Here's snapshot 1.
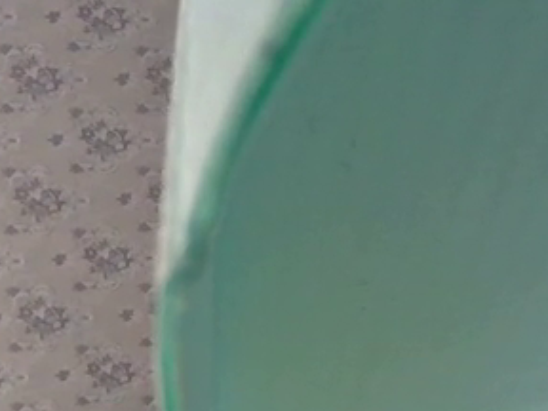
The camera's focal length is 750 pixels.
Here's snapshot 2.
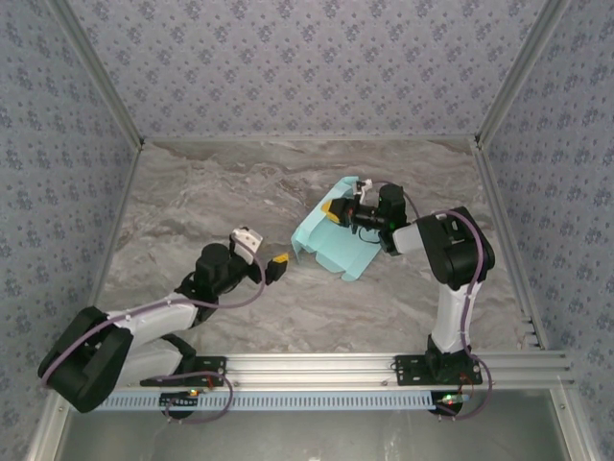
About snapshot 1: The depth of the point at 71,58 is 70.2 cm.
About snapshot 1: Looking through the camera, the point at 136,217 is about 71.9 cm away.
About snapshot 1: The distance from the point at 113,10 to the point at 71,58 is 6.1 cm.
